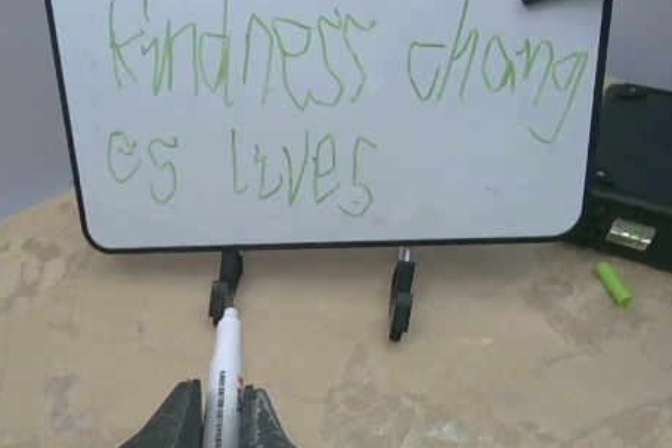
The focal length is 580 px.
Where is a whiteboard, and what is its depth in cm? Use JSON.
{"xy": [266, 93], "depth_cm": 45.0}
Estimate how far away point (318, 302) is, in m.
0.506
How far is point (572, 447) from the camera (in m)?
0.400
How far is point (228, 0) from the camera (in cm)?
43.1
